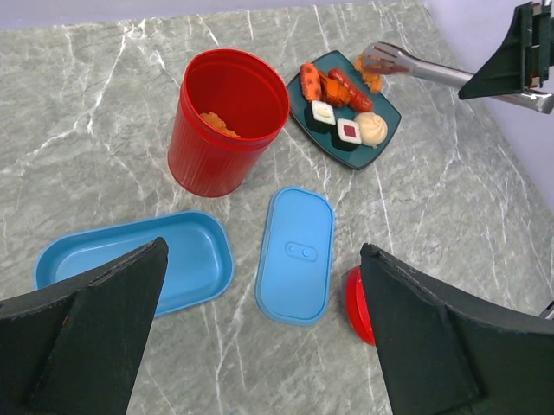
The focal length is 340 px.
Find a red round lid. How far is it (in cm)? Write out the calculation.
Position in the image: (355, 297)
Edges: (349, 272), (364, 342)
Size in the image = √((364 - 349)² + (342 - 272)²) = 72 px
Real size ≈ 8.6 cm
Distance from the camera = focal length × real size / size in the image = 340 × 8.6 / 72 = 40.6 cm
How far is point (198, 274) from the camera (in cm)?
40.3
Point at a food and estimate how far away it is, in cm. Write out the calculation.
Position in the image: (360, 103)
Edges: (329, 71), (367, 111)
Size in the image = √((367 - 329)² + (111 - 71)²) = 55 px
Real size ≈ 9.1 cm
Distance from the camera = focal length × real size / size in the image = 340 × 9.1 / 55 = 56.3 cm
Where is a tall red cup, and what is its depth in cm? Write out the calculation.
Position in the image: (228, 82)
Edges: (216, 196), (244, 52)
Size in the image = √((244 - 216)² + (196 - 52)²) = 147 px
Real size ≈ 17.4 cm
Distance from the camera = focal length × real size / size in the image = 340 × 17.4 / 147 = 40.2 cm
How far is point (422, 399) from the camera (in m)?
0.086
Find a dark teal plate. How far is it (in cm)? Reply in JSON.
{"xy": [362, 156], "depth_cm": 54.3}
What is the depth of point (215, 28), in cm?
53.7
